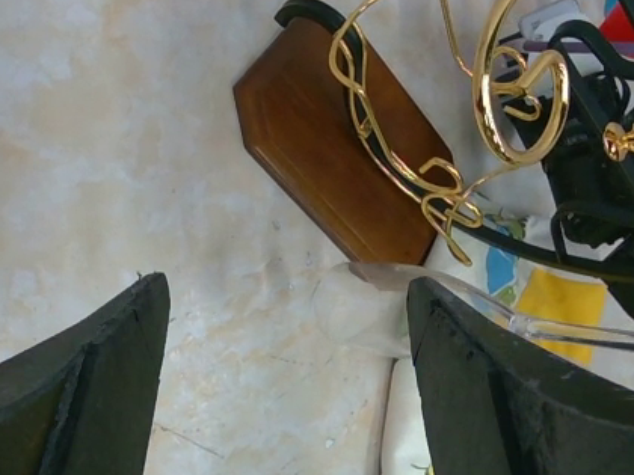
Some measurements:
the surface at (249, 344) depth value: 42.1 centimetres
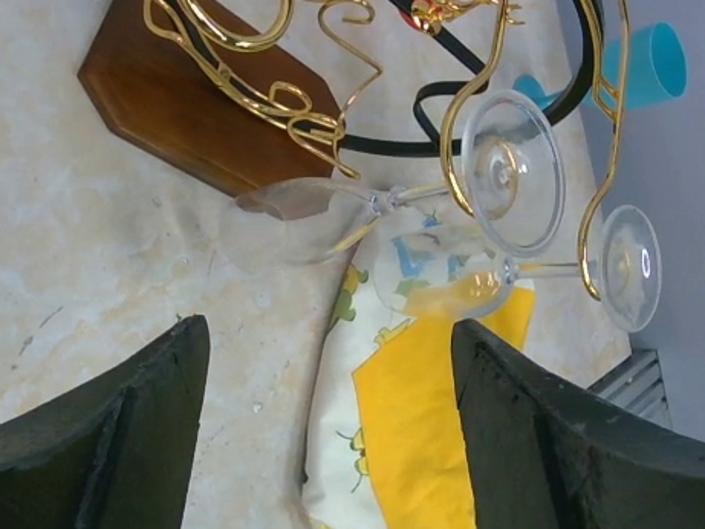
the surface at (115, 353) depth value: 40.2 centimetres
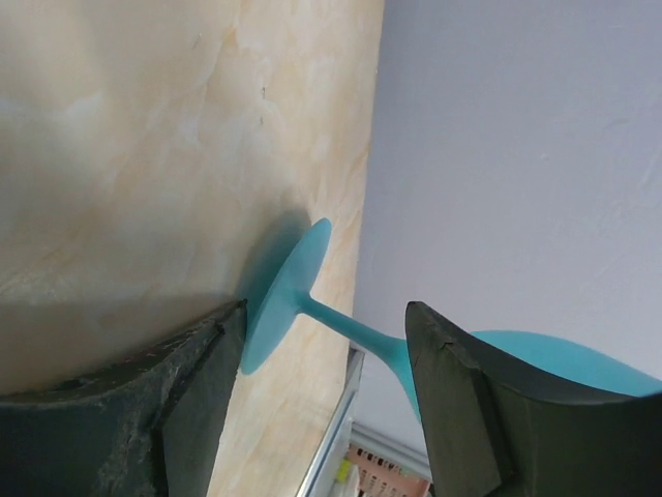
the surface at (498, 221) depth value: 31.7 centimetres
